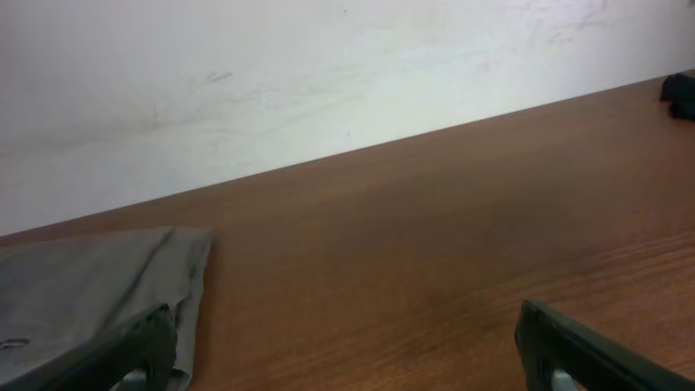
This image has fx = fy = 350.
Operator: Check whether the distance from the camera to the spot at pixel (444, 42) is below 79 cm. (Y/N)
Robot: Y.
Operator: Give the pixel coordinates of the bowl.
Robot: Bowl not found.
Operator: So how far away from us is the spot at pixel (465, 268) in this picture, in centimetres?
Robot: 34.5 cm.
